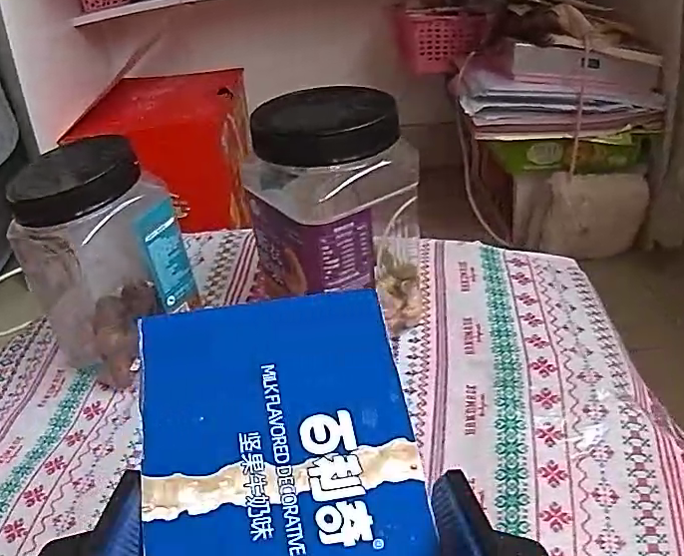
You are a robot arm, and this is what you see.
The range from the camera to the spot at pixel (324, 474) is 108 mm.
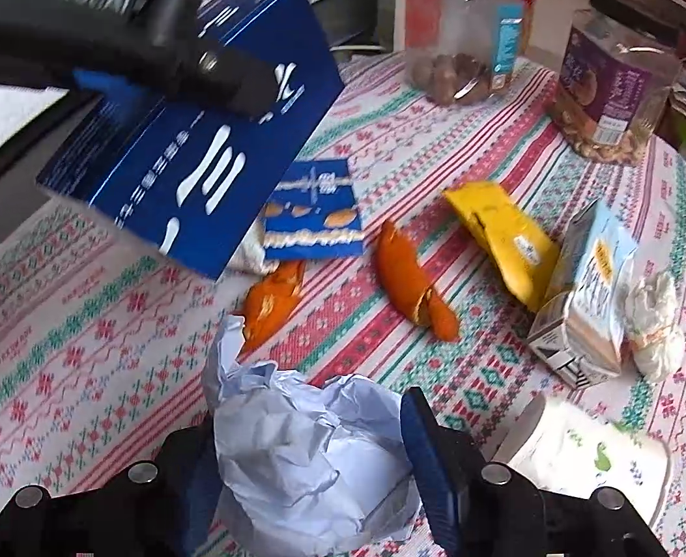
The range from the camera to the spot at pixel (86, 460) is 171 mm.
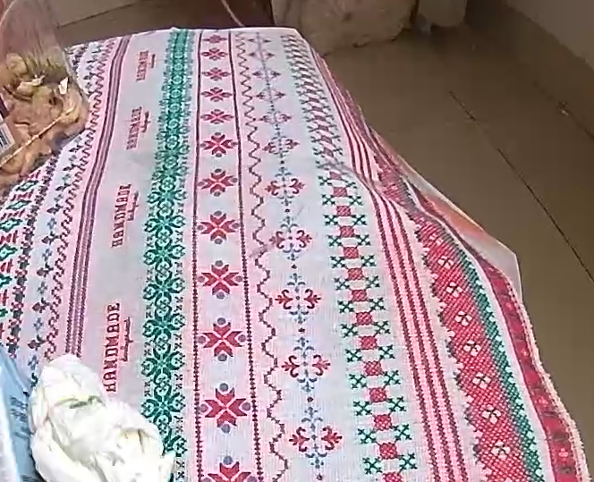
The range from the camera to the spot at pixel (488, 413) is 185 mm.
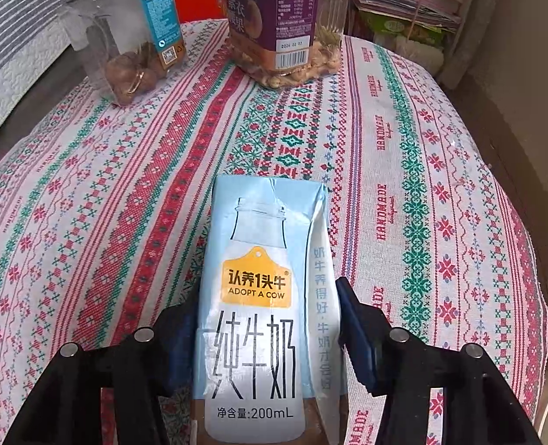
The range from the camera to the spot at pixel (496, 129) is 550 mm.
